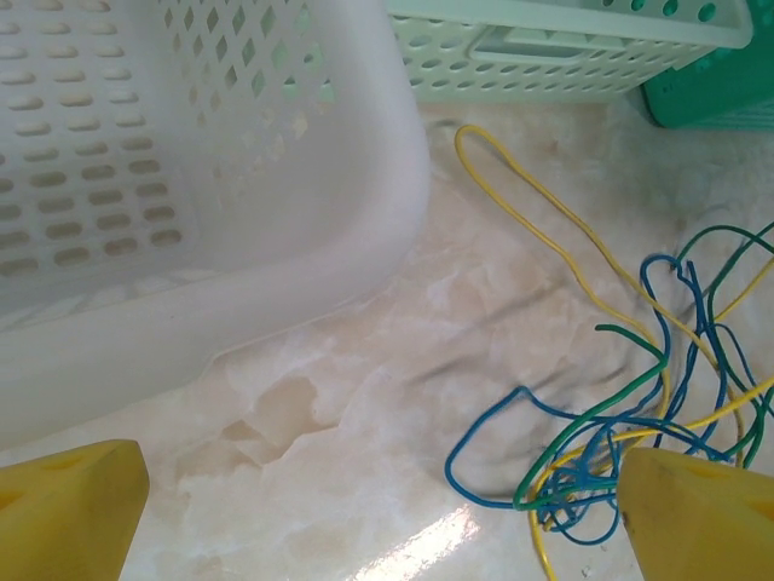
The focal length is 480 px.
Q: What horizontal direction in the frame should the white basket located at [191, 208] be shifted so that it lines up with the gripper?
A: right
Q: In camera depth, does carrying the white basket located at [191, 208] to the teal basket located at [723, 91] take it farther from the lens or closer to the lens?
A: farther
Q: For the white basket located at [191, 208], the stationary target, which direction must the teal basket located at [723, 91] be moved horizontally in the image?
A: left
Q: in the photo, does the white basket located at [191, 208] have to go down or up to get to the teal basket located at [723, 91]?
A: up
